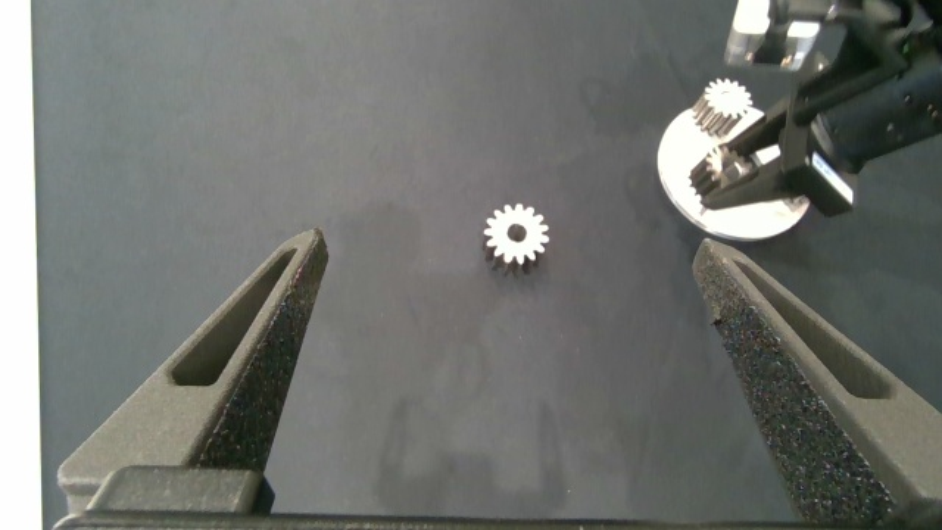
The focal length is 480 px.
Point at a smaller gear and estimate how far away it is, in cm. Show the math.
Location: (515, 233)
Edges: (504, 269), (525, 208)
Size in the image = √((525 − 504)² + (269 − 208)²) = 65 px
Physical size ≈ 5.3 cm
Depth = focal length × physical size / size in the image = 480 × 5.3 / 65 = 39.1 cm
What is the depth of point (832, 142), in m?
0.29
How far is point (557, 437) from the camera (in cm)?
35.4
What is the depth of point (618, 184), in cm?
42.8
